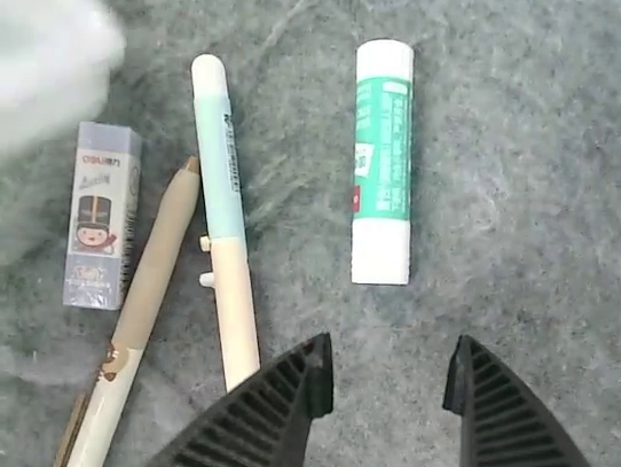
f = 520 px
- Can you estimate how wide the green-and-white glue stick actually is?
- about 0.020 metres
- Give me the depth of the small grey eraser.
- about 0.171 metres
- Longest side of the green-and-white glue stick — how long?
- about 0.085 metres
